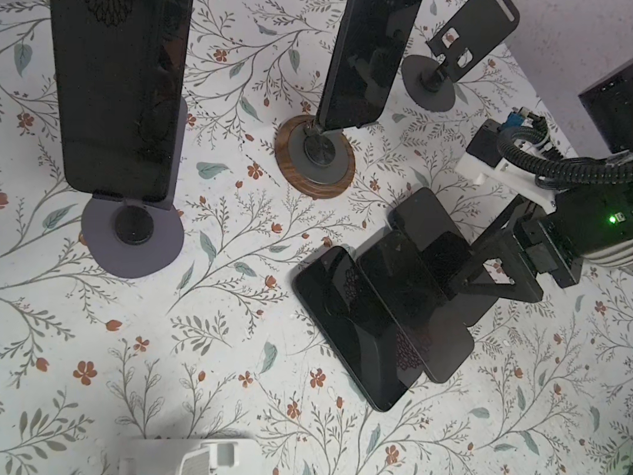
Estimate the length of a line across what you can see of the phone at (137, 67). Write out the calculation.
Real size ≈ 7.2 cm
Endpoints: (56, 67), (184, 67)
Size in the image = 184 - 56 = 128 px
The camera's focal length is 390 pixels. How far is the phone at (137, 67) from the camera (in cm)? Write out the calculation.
Distance = focal length · real size / size in the image = 390 · 7.2 / 128 = 21.9 cm
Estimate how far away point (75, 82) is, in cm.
23.2
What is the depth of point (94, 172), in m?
0.274
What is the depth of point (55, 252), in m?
0.323
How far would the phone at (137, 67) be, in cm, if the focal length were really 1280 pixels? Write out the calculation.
Distance = focal length · real size / size in the image = 1280 · 7.2 / 128 = 72.0 cm
